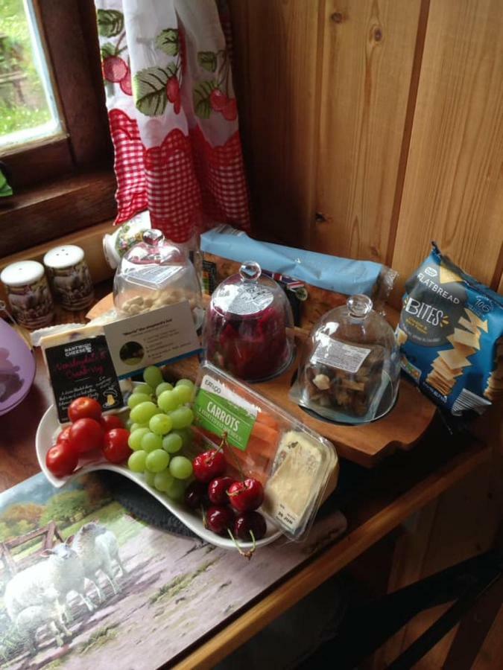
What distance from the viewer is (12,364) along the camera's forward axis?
3.33 ft

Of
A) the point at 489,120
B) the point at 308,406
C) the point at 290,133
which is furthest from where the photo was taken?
the point at 290,133

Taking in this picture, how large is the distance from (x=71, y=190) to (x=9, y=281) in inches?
9.8

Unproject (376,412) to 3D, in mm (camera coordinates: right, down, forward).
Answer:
(180, 112, 869)

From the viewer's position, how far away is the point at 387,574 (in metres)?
1.39

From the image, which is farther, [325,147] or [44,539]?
[325,147]

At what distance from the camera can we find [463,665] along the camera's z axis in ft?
3.67

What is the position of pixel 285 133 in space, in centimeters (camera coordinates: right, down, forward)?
(6, -37, 110)

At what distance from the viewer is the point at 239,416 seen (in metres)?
0.84

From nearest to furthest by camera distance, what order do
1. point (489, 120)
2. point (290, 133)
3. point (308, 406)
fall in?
point (489, 120)
point (308, 406)
point (290, 133)

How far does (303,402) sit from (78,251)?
594mm

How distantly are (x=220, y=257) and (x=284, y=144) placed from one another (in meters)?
0.26

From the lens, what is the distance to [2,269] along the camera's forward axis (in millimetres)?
1180

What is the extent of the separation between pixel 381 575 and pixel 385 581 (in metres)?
0.02

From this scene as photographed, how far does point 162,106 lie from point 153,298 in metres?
0.31

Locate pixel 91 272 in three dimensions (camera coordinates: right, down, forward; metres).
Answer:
(-0.34, -0.14, 1.29)

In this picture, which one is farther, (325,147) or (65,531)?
(325,147)

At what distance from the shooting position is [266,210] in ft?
4.12

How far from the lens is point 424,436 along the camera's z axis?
951 mm

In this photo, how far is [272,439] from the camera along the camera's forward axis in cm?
82

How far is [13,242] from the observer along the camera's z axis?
1.21 m

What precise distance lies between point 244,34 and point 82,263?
0.52 m

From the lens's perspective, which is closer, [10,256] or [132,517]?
[132,517]
